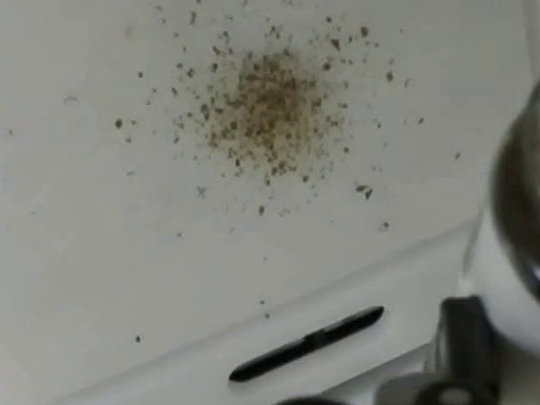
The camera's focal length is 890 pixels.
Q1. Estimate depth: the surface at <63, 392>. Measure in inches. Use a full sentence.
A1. From the viewpoint of this photo, the surface at <63, 392> is 14.4 in away.

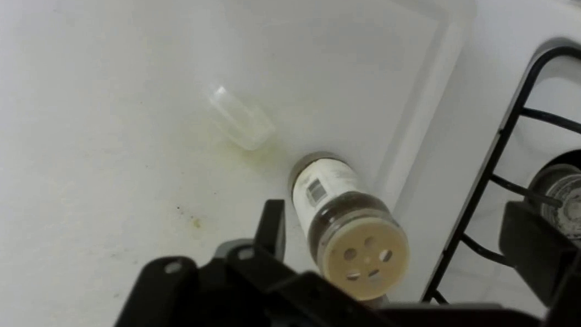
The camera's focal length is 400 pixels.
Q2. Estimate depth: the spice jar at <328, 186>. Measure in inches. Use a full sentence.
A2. From the viewpoint of this photo, the spice jar at <328, 186> is 7.9 in away.

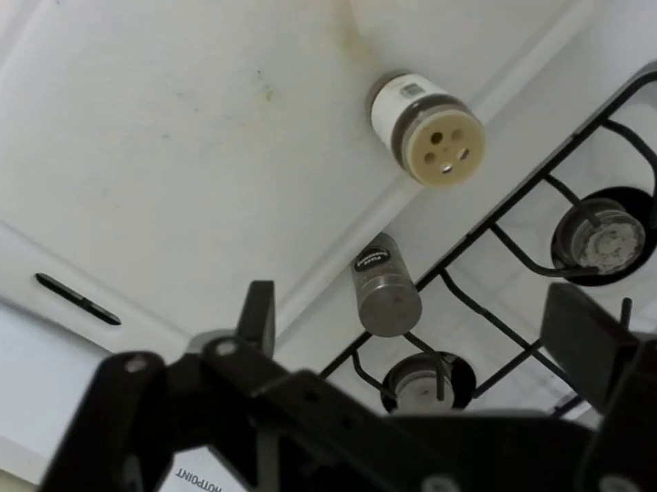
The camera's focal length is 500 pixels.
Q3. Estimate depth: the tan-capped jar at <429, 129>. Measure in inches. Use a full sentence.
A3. From the viewpoint of this photo, the tan-capped jar at <429, 129> is 9.4 in away.

